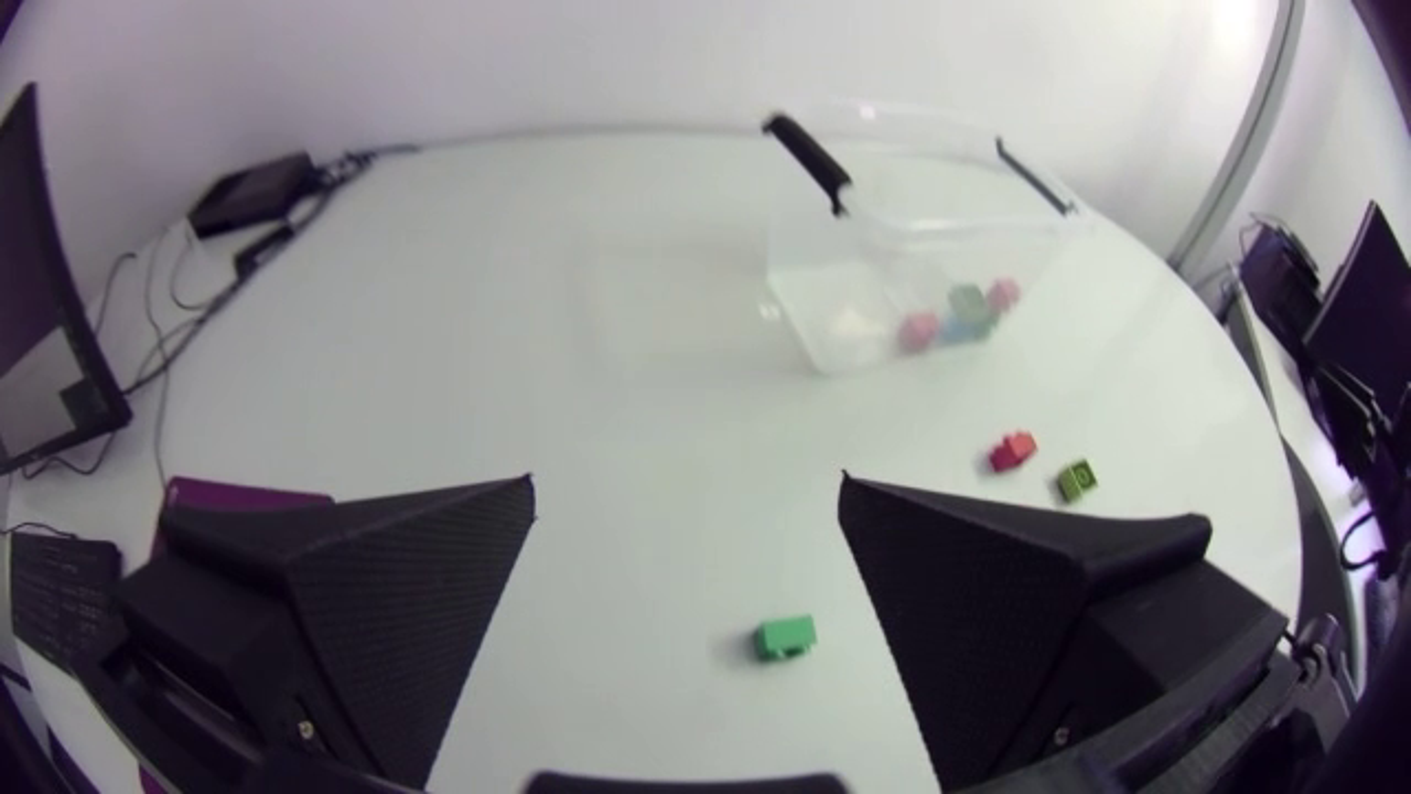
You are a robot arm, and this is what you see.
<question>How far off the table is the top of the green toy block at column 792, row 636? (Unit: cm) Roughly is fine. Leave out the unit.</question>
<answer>3</answer>
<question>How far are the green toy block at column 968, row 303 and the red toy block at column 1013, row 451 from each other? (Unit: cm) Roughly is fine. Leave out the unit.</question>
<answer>13</answer>
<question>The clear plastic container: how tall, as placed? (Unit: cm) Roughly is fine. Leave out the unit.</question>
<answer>18</answer>
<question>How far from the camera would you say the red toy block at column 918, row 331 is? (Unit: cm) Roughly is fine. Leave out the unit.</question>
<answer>40</answer>
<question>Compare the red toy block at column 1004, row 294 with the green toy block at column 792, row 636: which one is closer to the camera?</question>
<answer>green toy block</answer>
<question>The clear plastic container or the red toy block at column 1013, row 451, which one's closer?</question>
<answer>clear plastic container</answer>
